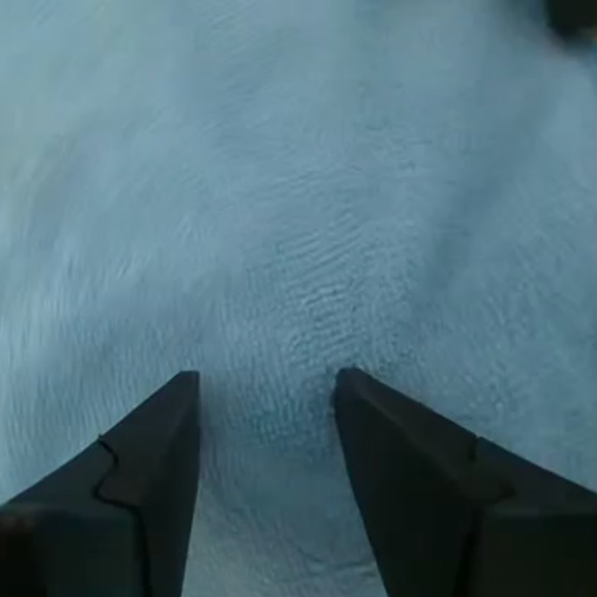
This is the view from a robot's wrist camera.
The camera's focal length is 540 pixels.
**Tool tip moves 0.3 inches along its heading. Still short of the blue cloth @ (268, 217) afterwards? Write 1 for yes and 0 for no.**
1

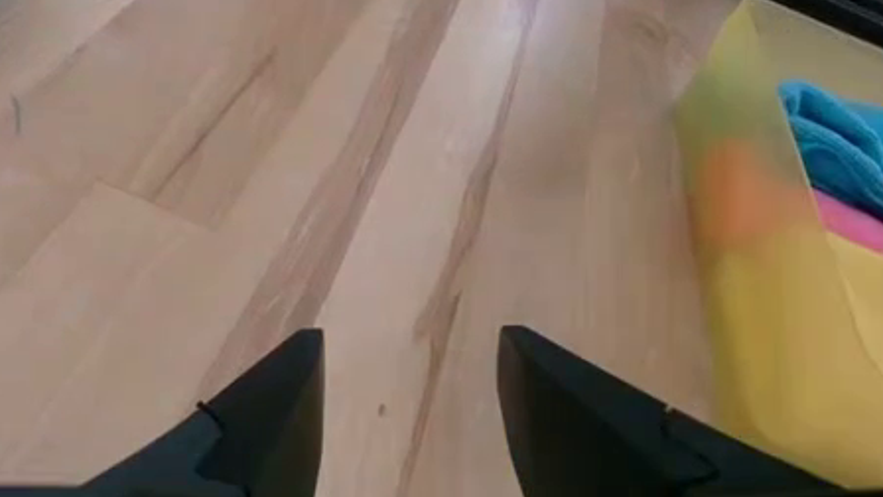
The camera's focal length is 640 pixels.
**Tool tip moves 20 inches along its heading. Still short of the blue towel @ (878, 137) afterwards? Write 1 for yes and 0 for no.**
0

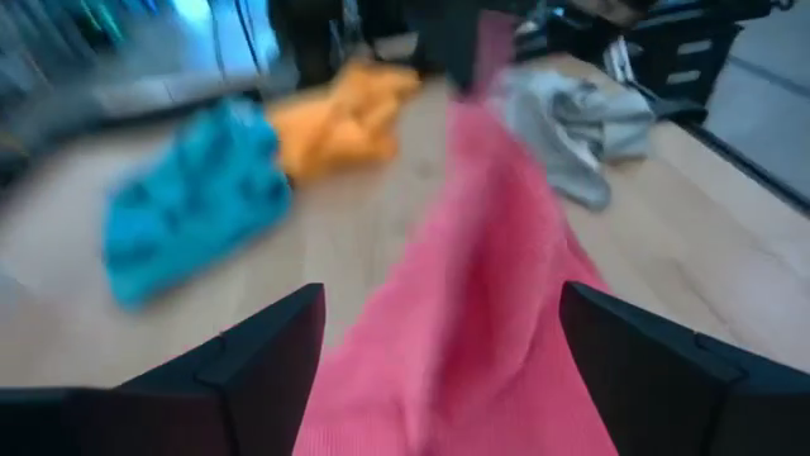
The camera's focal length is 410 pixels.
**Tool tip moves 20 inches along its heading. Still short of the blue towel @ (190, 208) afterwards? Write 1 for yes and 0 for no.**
0

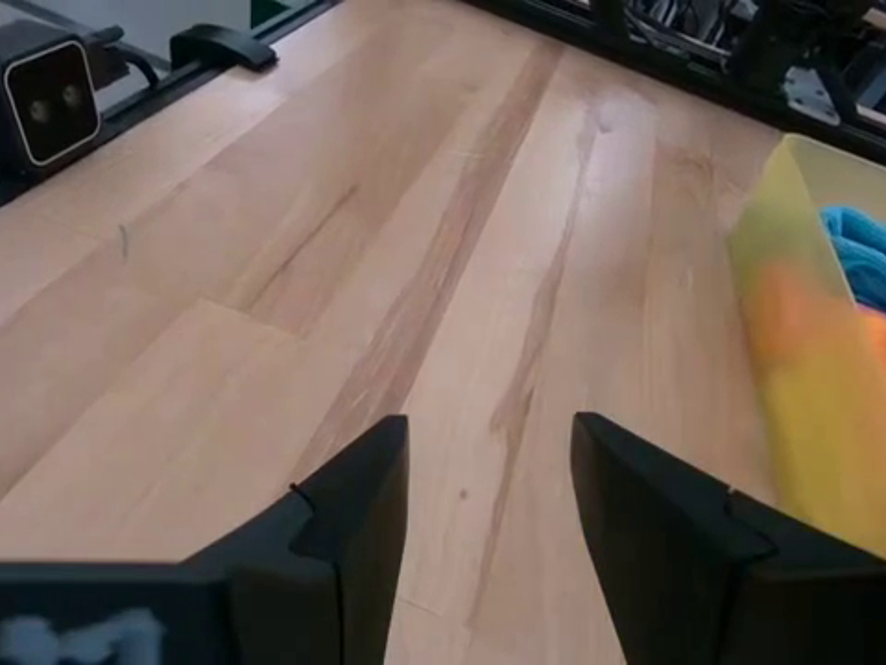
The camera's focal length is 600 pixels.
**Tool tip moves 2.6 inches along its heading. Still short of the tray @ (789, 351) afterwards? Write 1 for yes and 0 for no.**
1

